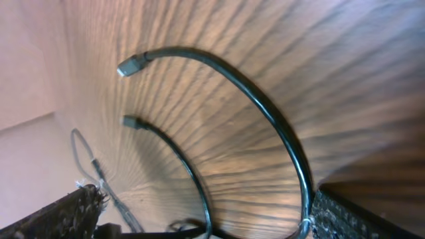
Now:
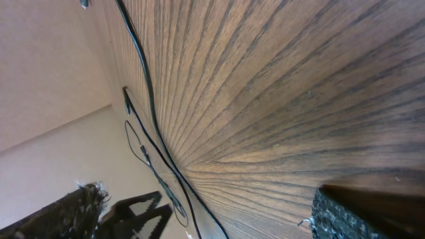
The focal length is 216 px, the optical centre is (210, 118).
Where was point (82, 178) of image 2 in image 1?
[4, 211]
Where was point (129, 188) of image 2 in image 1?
hidden
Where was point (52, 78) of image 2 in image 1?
out of view
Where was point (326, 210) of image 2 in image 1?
on the gripper
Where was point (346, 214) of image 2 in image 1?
on the gripper
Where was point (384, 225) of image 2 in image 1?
on the gripper
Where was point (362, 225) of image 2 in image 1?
on the gripper
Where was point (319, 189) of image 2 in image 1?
on the gripper
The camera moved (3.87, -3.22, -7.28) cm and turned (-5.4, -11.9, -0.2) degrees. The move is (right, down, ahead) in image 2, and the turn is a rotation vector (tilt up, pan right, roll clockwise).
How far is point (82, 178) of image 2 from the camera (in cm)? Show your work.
Match in image 1: (4, 211)
Lens distortion: small
Without the rotation = (4, 211) rotated by (5.4, 11.9, 0.2) degrees = (81, 176)
Parallax in y = 176 - 178 = -2 px, too small to triangulate
Depth: about 92.5 cm
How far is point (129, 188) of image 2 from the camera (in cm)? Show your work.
Match in image 1: hidden, so can't triangulate
Depth: about 95.7 cm
